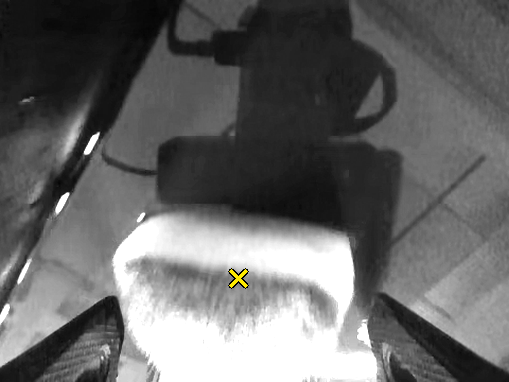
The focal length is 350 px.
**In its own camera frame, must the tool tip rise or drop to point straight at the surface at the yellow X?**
Up

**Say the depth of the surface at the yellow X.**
Roughly 8.0 centimeters

